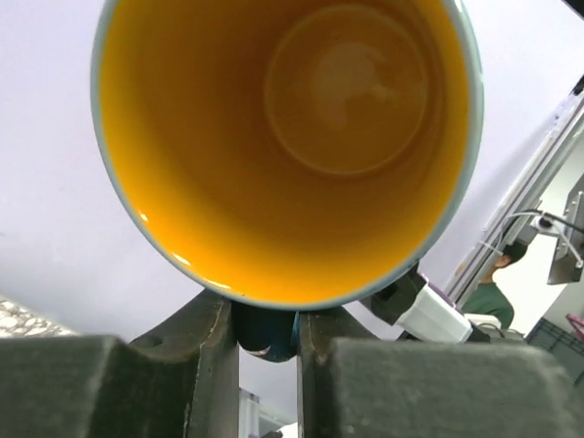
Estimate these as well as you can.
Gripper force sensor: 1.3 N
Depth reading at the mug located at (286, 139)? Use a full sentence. Seen from the camera, the mug located at (286, 139) lies at a depth of 17.7 centimeters.
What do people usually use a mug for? Drinking hot beverages
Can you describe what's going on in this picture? A gripper holds a mug with a yellow-orange interior close to the camera, above a pale surface, with a person in green and some equipment off to the right.
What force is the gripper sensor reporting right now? The gripper force sensor reads 1.3 N.
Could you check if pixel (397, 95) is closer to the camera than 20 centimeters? yes
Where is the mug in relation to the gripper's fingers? The mug is held between the two gripper fingers.
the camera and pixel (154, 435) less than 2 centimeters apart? no
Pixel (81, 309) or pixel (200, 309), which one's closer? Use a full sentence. Of pixel (200, 309) and pixel (81, 309), the camera is closer to pixel (200, 309).
